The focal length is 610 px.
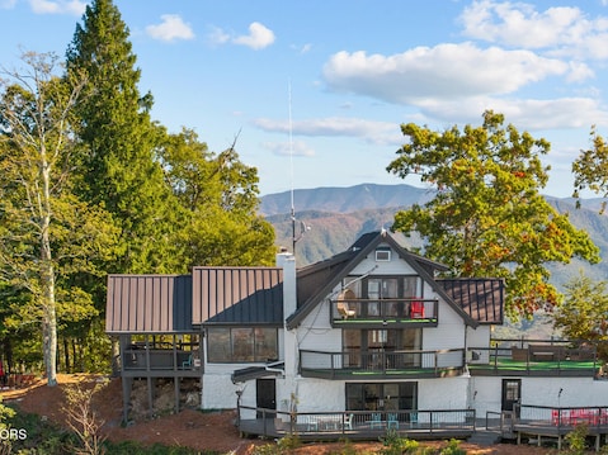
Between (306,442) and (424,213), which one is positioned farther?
(424,213)

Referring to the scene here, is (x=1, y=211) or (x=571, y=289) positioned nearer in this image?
(x=1, y=211)

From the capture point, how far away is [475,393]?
86.9 ft

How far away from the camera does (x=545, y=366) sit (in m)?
26.4

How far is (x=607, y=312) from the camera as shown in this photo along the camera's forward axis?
3405 cm

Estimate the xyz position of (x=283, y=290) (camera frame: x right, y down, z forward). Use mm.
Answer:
(-893, 2827, 27082)

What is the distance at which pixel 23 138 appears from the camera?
30.0m

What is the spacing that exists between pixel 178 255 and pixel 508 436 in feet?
76.9

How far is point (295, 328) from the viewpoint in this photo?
26.1m

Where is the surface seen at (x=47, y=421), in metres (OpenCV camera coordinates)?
(-11.44, 8.69, 27.75)

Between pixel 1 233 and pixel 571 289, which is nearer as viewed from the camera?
pixel 1 233

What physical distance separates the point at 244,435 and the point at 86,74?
20.8 metres

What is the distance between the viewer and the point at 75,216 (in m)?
30.7

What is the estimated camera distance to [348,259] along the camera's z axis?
26294mm

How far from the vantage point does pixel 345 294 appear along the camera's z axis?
85.9ft

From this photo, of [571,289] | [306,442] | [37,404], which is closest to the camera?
[306,442]

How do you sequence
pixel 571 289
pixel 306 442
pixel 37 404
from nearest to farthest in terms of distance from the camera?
pixel 306 442, pixel 37 404, pixel 571 289

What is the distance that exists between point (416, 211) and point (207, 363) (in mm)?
12918

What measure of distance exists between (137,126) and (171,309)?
1163cm

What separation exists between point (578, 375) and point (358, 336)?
976 cm

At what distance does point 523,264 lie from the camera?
30.3m

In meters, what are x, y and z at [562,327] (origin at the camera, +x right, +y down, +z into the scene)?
(15.38, 5.96, 35.28)

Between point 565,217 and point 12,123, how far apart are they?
2799 cm
